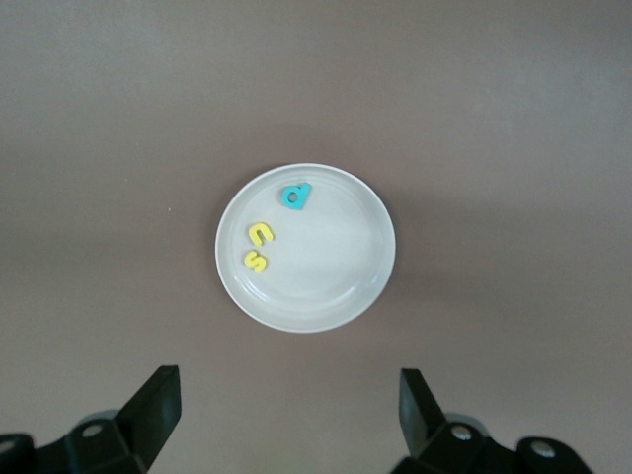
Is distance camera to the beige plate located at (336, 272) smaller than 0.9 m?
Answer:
yes
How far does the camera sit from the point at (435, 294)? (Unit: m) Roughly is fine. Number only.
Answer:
0.48
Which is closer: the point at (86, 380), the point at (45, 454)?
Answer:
point at (45, 454)
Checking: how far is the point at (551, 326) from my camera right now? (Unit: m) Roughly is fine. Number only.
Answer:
0.51
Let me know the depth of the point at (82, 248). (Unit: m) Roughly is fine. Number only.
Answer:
0.42
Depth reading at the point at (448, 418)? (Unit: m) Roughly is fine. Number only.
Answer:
0.55
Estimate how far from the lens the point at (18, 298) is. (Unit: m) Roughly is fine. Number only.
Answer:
0.44
